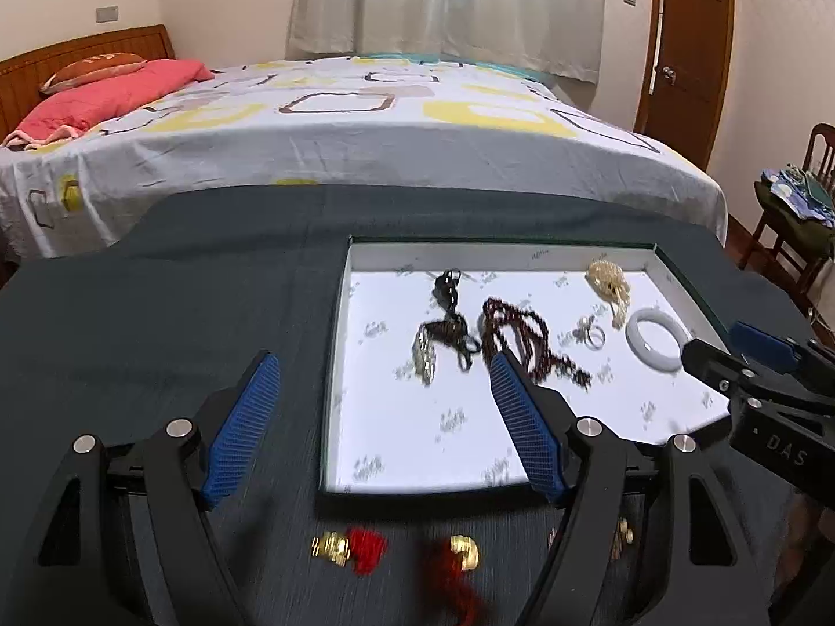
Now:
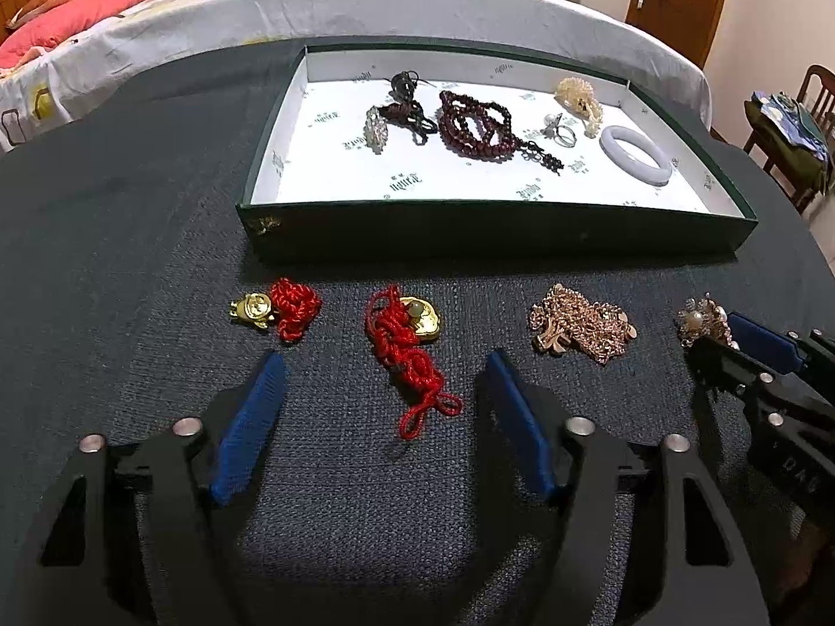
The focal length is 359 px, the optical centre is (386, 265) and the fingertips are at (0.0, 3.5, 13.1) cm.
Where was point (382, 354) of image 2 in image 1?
[435, 585]
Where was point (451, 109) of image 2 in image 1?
[492, 322]
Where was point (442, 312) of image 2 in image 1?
[481, 544]
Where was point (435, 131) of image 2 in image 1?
[478, 351]
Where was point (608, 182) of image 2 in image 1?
[631, 384]
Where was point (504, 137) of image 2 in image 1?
[541, 358]
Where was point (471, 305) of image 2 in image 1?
[505, 536]
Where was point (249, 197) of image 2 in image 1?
[326, 469]
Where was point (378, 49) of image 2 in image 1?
[421, 242]
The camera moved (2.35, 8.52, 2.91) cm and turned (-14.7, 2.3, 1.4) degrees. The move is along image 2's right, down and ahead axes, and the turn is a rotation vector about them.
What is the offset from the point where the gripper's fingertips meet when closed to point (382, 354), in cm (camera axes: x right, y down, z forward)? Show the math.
Same point in image 1: (435, 585)
Lens distortion: too large to triangulate
Depth by eye ≈ 12.7 cm
Right of the camera = (x - centre x) × depth / focal length = (382 - 386) × 12.7 / 359 = -0.1 cm
Down from the camera = (y - centre y) × depth / focal length = (354 - 265) × 12.7 / 359 = 3.1 cm
Offset = (right, down, depth) - fingertips = (-0.1, 3.1, 12.7) - (0.0, 3.5, 13.1) = (-0.1, -0.4, -0.4) cm
Would the fingertips close on that exact spot? yes
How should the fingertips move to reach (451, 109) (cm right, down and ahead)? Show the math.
Same point in image 1: (492, 322)
Lens distortion: too large to triangulate
Depth by eye ≈ 22.4 cm
Right of the camera ≈ 4.4 cm
Down from the camera ≈ -10.6 cm
Offset = (right, down, depth) - fingertips = (4.4, -10.6, 22.4) - (0.0, 3.5, 13.1) = (4.4, -14.1, 9.3) cm
Would the fingertips close on that exact spot? no
